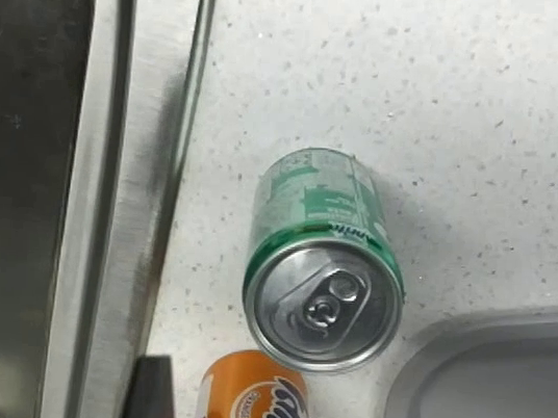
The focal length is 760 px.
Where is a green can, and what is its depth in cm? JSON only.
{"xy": [323, 282], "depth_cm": 25.8}
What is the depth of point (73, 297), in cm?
38.7
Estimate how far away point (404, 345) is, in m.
0.386
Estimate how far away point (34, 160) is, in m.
0.493
